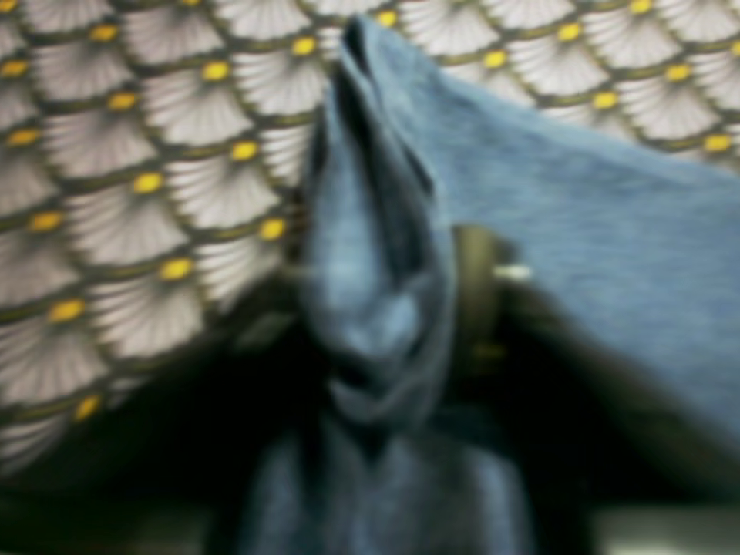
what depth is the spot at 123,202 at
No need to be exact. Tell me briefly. 4 inches or so.
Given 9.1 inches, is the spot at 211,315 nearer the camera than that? Yes
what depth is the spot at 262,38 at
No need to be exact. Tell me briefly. Maybe 5 inches.
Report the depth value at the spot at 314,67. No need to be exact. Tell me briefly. Estimated at 5 inches.
